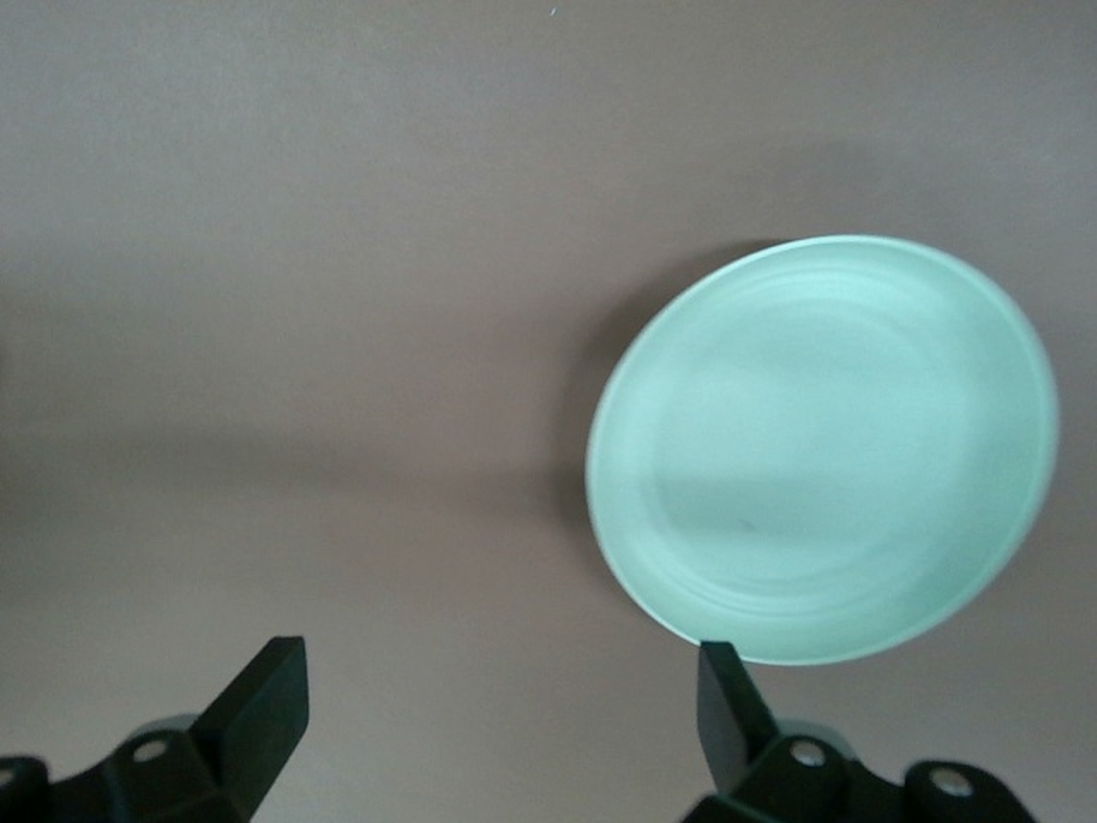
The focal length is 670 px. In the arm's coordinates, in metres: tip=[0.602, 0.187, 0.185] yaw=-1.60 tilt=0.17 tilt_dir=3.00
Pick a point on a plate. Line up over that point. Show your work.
Plate: pixel (820, 455)
Spot straight below the gripper: (534, 427)
Error right in the picture ≈ 0.148 m
Error up in the picture ≈ -0.015 m
Picture right, in the arm's axes = (cos(yaw), sin(yaw)) = (cos(-1.60), sin(-1.60)) = (-0.029, -1.000)
Picture up, in the arm's axes = (-sin(yaw), cos(yaw)) = (1.000, -0.029)
Move = error right × picture right + error up × picture up = 0.148 × (-0.029, -1.000) + (-0.015) × (1.000, -0.029) = (-0.019, -0.148) m
Goal = tip + move = (0.602, 0.187) + (-0.019, -0.148) = (0.583, 0.039) m
Length of the move = √((-0.019)² + (-0.148)²) = 0.149 m
Lined up to begin with (within 0.02 m)? 0.149 ≥ 0.02, so no
